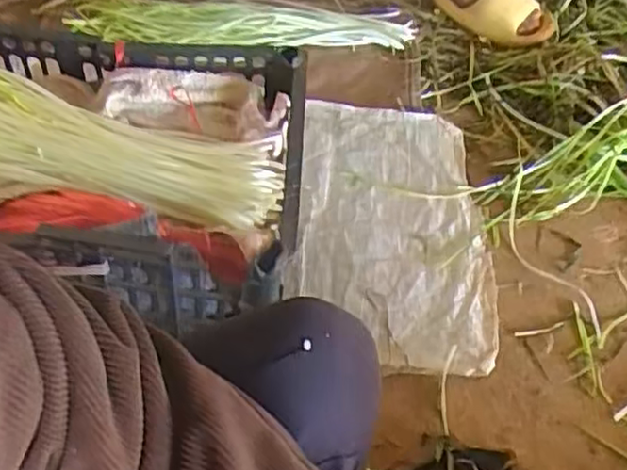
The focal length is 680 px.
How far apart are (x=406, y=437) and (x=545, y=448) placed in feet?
0.56

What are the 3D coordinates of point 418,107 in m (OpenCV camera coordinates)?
(0.177, -0.215, 1.164)

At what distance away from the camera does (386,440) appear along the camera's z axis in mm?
805

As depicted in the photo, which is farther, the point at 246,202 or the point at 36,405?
the point at 246,202

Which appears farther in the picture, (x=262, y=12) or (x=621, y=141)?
(x=262, y=12)

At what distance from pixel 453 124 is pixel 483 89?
0.11m

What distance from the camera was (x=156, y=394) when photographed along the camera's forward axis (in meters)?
0.32

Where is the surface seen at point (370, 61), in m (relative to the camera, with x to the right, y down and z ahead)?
(0.103, -0.317, 1.259)

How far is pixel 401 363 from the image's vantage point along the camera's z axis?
86.5 cm

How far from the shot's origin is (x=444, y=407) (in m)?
0.83

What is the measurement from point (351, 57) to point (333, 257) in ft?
1.50

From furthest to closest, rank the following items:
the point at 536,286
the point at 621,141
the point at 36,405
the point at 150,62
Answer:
the point at 621,141
the point at 536,286
the point at 150,62
the point at 36,405

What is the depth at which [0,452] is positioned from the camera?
26.5 cm

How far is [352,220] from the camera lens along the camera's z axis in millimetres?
1015

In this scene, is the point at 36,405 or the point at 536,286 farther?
the point at 536,286

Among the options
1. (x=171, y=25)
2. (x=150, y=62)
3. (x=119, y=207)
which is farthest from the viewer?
(x=171, y=25)

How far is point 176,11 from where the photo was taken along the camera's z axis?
119.7 centimetres

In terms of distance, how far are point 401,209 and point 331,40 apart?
1.322ft

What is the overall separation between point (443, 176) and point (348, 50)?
33.5cm

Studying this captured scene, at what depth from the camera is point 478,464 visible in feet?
2.58

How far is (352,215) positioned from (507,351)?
0.966ft

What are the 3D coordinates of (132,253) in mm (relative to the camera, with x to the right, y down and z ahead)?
(-168, 17, 628)

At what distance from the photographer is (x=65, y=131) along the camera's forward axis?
27.87 inches
